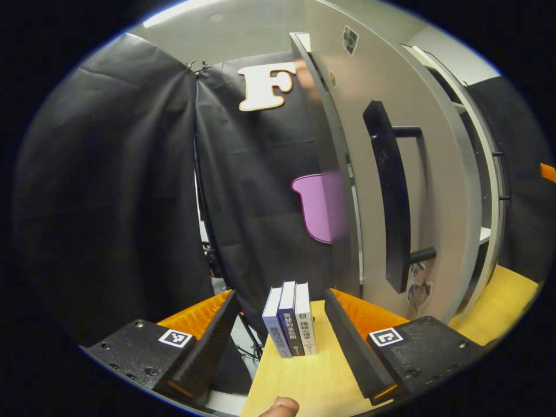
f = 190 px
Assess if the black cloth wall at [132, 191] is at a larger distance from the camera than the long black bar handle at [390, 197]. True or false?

true

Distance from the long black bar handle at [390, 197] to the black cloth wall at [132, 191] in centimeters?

Around 54.5 centimeters, point to point.

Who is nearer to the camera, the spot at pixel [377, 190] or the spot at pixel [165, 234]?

The spot at pixel [377, 190] is closer.

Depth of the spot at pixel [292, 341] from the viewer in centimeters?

About 39.7 centimeters from the camera.

